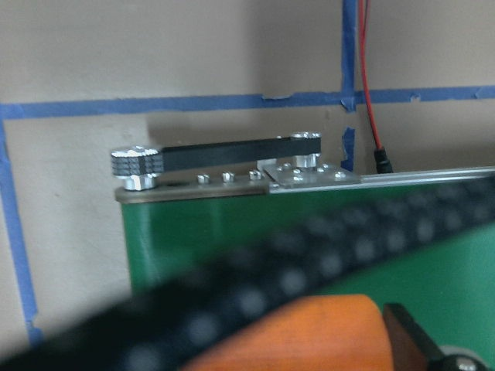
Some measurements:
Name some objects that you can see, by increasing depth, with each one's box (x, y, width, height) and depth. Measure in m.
1. orange plastic object: [182, 295, 211, 76], 0.129 m
2. red wire: [358, 0, 25, 149], 0.248 m

